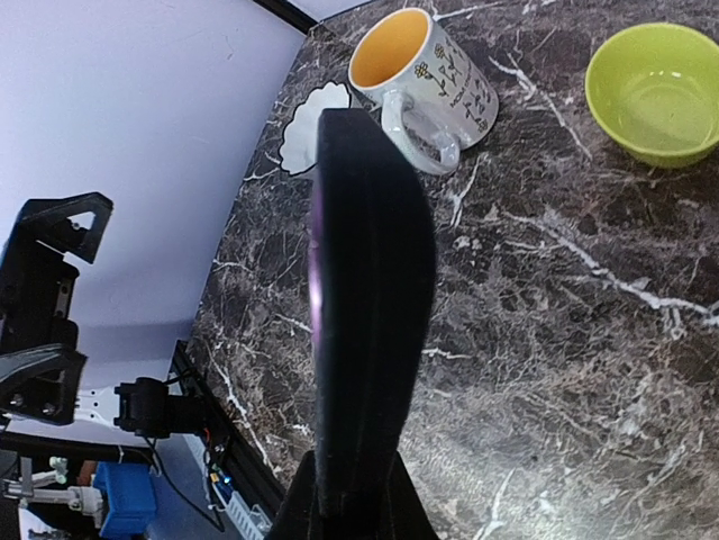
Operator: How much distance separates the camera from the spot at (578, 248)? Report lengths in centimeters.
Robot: Around 24.9 centimeters.
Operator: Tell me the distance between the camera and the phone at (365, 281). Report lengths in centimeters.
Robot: Around 4.3 centimeters.
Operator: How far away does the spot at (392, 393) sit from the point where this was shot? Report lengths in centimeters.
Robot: Around 4.9 centimeters.
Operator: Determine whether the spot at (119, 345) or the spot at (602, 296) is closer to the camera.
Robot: The spot at (602, 296).
